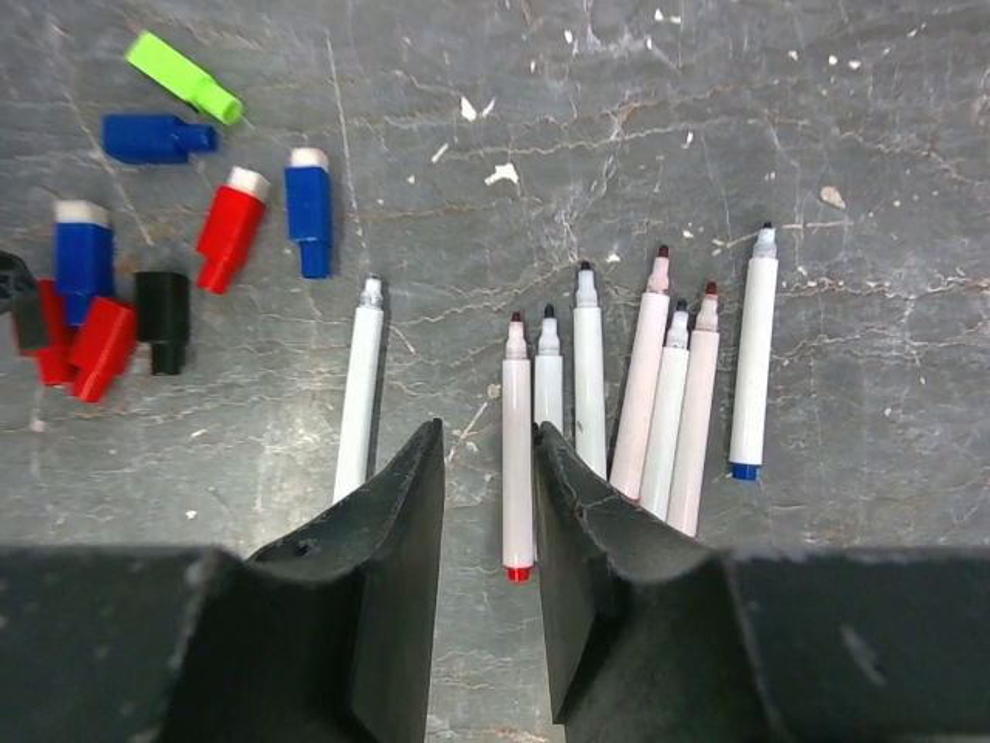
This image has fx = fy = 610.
the green cap at (187, 81) width estimate:
1.2 cm.
the thin white-barrelled marker pen at (652, 325) distance from lens:
19.3 cm.
